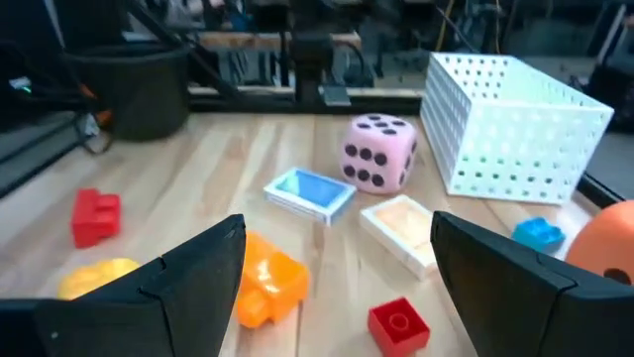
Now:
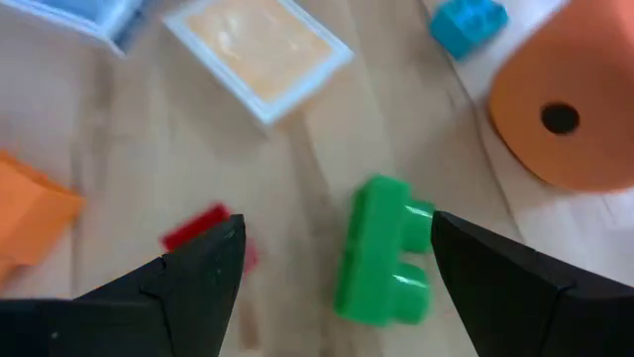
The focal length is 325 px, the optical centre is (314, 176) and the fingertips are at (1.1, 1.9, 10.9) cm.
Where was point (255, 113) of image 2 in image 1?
[419, 261]
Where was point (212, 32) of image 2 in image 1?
[389, 219]
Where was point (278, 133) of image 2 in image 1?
[426, 278]
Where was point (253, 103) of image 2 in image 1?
[416, 256]
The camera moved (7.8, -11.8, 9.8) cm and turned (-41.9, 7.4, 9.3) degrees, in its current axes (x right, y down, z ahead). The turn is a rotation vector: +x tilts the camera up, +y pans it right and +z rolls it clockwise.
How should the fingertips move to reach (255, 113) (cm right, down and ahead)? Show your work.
Match in image 1: (419, 261)
Lens distortion: small
Corrected for the turn = (419, 261) rotated by (41.9, -7.4, -9.3) degrees = (373, -6)
Parallax in y = -6 - 113 = -119 px
Pixels from centre = -6 - 176 = -182 px
Depth = (focal length · move down - pixels from centre · move ahead) / parallax = (325 · (-11.8) - (-182) · 9.8) / (-119) = (-3835 - (-1783.6)) / (-119) = -2051.4 / (-119) = 17.2 cm
Right of the camera = (x - centre x) · depth / focal length = (255 - 314) · 17.2 / 325 = -3.1 cm
Down from the camera = (y - centre y) · depth / focal length = (113 - 176) · 17.2 / 325 = -3.3 cm
From the fingertips = (right, down, depth) - fingertips = (-3.1, -3.3, 17.2) - (1.1, 1.9, 10.9) = (-4.2, -5.2, 6.3) cm
Between the fingers? no
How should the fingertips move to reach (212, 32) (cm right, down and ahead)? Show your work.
Match in image 1: (389, 219)
Lens distortion: small
Corrected for the turn = (389, 219) rotated by (41.9, -7.4, -9.3) degrees = (340, -56)
Parallax in x = 340 - 212 = 128 px
Pixels from centre = 340 - 314 = 26 px
Depth = (focal length · move right - pixels from centre · move ahead) / parallax = (325 · 7.8 - 26 · 9.8) / 128 = (2535 - 254.8) / 128 = 2280.2 / 128 = 17.8 cm
Right of the camera ≈ -5.7 cm
Down from the camera ≈ -8.0 cm
From the fingertips = (right, down, depth) - fingertips = (-5.7, -8.0, 17.8) - (1.1, 1.9, 10.9) = (-6.8, -9.9, 6.9) cm
Between the fingers? no
